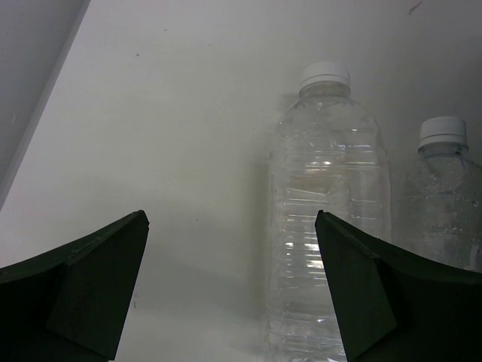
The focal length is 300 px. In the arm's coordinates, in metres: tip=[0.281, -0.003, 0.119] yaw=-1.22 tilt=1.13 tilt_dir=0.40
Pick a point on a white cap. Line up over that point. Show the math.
White cap: at (324, 71)
Going straight down, the gripper lands at: (249, 235)
Gap right in the image ≈ 0.063 m
Gap up in the image ≈ 0.113 m
Image right, in the arm's axes = (cos(yaw), sin(yaw)) = (cos(-1.22), sin(-1.22)) = (0.344, -0.939)
Image up, in the arm's axes = (-sin(yaw), cos(yaw)) = (0.939, 0.344)
Move = gap right × image right + gap up × image up = 0.063 × (0.344, -0.939) + 0.113 × (0.939, 0.344) = (0.128, -0.020) m
New position = tip + move = (0.281, -0.003) + (0.128, -0.020) = (0.409, -0.023) m
Length of the move = √(0.128² + (-0.020)²) = 0.130 m
Lined up to begin with (within 0.02 m)? 0.130 ≥ 0.02, so no
